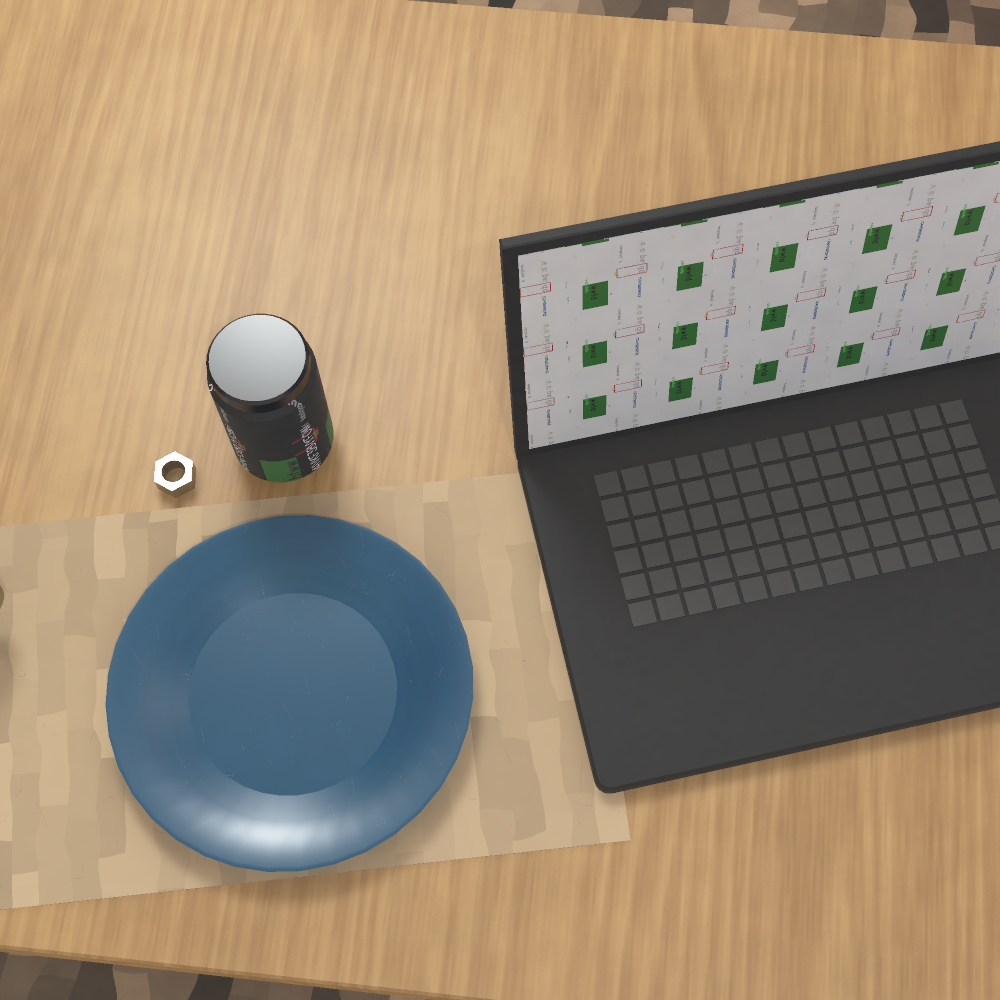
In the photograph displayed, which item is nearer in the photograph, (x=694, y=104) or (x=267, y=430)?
(x=267, y=430)

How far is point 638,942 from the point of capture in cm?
99.2

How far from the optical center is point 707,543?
1.076 m

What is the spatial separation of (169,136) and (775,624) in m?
0.587

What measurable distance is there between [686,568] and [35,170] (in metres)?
0.577

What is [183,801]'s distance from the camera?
1.014 meters

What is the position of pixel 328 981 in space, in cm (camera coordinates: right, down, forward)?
(-10.5, 29.6, 98.5)

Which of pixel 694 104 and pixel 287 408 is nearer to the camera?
pixel 287 408

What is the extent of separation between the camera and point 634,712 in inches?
40.69

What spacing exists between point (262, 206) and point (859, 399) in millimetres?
460

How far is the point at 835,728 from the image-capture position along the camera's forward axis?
1028 millimetres

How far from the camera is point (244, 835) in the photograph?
100.5 centimetres

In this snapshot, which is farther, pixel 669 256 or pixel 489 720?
pixel 489 720

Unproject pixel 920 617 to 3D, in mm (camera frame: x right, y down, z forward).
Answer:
(277, 77, 1055)

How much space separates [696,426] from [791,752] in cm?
23.4

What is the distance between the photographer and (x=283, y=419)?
1.018 meters

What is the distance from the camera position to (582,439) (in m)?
1.101

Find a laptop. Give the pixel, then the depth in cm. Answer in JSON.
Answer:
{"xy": [767, 461], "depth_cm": 109.8}

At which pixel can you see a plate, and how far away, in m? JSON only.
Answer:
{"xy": [289, 693], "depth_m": 1.049}
